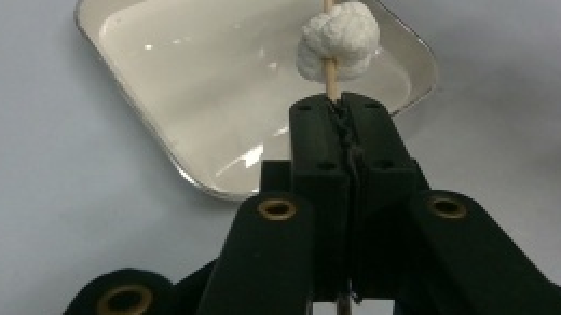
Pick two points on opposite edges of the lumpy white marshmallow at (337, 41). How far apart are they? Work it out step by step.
Physical size ~ 2.2 cm
Endpoints: (337, 5), (337, 78)
Size in pixels = 78 - 5 = 73 px
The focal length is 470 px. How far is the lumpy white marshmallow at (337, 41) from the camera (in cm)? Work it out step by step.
Distance from the camera = focal length * physical size / size in pixels = 470 * 2.2 / 73 = 14.2 cm
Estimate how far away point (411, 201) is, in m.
0.076
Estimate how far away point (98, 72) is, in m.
0.236
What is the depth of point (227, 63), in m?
0.250
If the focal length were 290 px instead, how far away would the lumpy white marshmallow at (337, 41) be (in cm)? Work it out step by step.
Distance from the camera = focal length * physical size / size in pixels = 290 * 2.2 / 73 = 8.7 cm
